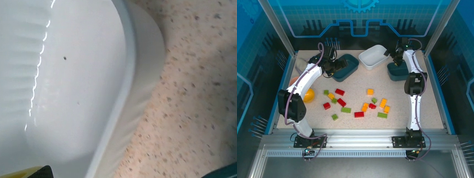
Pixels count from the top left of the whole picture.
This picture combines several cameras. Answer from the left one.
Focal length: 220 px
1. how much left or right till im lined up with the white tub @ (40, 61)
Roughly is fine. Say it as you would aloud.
Left: thirteen centimetres
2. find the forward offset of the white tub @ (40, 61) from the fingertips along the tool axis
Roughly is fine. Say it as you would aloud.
Seventeen centimetres
